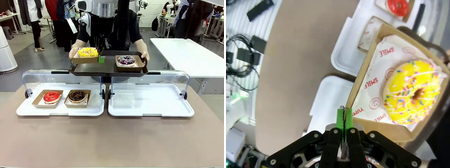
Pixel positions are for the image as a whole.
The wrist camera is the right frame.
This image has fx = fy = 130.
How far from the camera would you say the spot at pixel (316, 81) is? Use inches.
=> Roughly 18.2 inches.
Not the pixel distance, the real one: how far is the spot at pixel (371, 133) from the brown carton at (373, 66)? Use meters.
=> Straight line: 0.078 meters.
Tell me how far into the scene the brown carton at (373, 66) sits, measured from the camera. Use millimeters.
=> That's 145 millimeters.
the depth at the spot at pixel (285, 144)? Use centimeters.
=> I'd say 55.8 centimeters.
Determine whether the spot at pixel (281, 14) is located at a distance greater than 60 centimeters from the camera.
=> no
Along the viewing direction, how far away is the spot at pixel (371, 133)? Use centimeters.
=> Maybe 10.2 centimeters.
